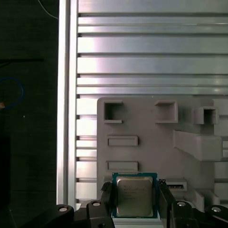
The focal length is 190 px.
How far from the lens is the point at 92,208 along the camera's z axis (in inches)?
4.03

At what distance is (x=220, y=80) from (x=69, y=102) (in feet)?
0.958

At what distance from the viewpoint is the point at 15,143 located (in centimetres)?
124.1

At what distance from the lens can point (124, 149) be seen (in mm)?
347

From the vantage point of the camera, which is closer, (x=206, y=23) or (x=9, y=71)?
(x=206, y=23)

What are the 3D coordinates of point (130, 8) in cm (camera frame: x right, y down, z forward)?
(3.3, -20.5, 36.4)

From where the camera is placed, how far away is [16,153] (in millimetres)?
1237

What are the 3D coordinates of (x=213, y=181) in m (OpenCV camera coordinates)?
(0.184, 0.126, 0.335)

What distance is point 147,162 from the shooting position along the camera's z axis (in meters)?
0.343

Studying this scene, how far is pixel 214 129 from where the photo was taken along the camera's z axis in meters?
0.345

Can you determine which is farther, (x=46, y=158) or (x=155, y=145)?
(x=46, y=158)

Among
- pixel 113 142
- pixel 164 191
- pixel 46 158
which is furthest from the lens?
pixel 46 158

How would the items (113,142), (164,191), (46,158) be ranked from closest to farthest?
(164,191)
(113,142)
(46,158)

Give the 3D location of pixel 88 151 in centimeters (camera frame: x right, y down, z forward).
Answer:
(-4.9, 7.1, 36.0)

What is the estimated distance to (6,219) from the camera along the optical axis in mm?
1225

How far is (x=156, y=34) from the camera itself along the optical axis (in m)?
0.360

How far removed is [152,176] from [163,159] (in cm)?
20.0

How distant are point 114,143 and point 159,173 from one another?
0.101 m

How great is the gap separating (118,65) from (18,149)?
1.122 metres

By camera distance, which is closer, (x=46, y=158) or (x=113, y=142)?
(x=113, y=142)

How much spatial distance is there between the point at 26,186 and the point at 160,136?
1169mm

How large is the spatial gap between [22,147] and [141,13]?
115.9 cm

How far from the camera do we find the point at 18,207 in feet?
4.000
